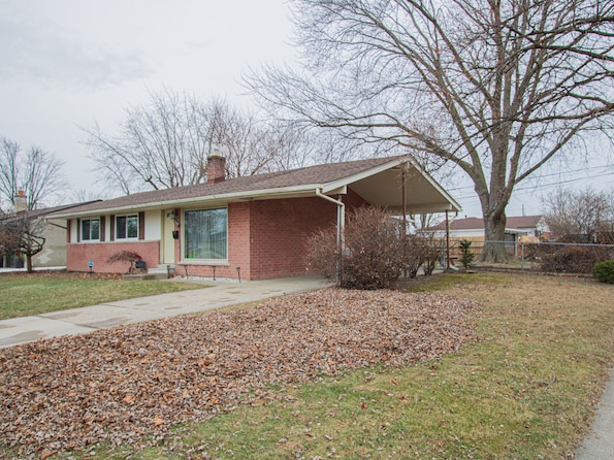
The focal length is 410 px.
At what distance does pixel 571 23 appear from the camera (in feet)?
19.9

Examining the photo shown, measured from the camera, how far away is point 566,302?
7.67m

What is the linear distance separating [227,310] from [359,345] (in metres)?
2.80

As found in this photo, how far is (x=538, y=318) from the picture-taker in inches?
243

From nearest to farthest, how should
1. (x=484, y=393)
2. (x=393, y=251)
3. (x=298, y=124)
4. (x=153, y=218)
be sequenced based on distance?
(x=484, y=393), (x=393, y=251), (x=153, y=218), (x=298, y=124)

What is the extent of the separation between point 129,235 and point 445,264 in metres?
12.4

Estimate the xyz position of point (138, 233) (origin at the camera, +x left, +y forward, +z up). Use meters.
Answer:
(6.10, 14.84, -0.13)

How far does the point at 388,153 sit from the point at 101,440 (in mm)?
14212

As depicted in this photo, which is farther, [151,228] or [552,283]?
[151,228]

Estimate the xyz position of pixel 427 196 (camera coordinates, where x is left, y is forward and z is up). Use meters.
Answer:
(-4.38, 14.61, 1.22)

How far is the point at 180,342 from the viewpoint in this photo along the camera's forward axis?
463 cm

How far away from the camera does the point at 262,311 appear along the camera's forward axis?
6.28 meters

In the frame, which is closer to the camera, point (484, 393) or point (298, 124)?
point (484, 393)

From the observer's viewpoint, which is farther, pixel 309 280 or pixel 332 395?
pixel 309 280

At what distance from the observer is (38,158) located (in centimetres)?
3837

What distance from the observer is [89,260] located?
1690cm

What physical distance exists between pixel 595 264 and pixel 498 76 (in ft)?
24.2

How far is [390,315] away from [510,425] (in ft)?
10.7

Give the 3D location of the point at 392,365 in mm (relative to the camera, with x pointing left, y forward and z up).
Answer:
(-847, 3992, -1340)

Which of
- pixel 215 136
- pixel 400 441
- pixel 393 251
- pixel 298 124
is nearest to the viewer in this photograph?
pixel 400 441

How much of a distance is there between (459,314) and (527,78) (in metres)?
5.97

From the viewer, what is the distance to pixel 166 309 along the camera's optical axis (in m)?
7.18

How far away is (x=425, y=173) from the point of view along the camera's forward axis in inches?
464
